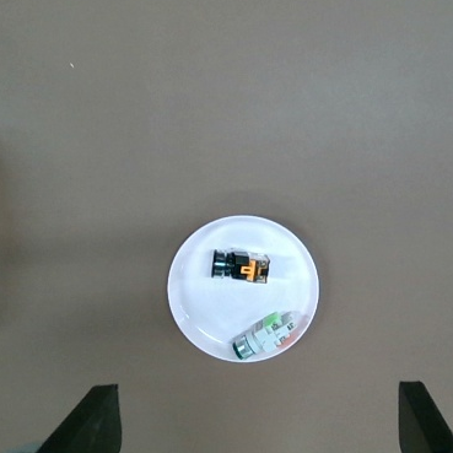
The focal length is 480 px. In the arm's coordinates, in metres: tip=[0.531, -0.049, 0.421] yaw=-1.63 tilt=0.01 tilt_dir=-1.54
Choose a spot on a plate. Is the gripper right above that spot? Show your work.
Plate: at (215, 309)
Where the gripper would land: (273, 228)
Error right in the image ≈ -0.074 m
Error up in the image ≈ -0.104 m
Image right, in the arm's axes = (cos(yaw), sin(yaw)) = (cos(-1.63), sin(-1.63)) = (-0.059, -0.998)
Image up, in the arm's axes = (-sin(yaw), cos(yaw)) = (0.998, -0.059)
Move = error right × image right + error up × image up = -0.074 × (-0.059, -0.998) + (-0.104) × (0.998, -0.059) = (-0.099, 0.080) m
Target = tip + move = (0.531, -0.049) + (-0.099, 0.080) = (0.432, 0.031) m
Length of the move = √((-0.099)² + 0.080²) = 0.127 m
Lined up (within 0.02 m)? 0.127 ≥ 0.02, so no
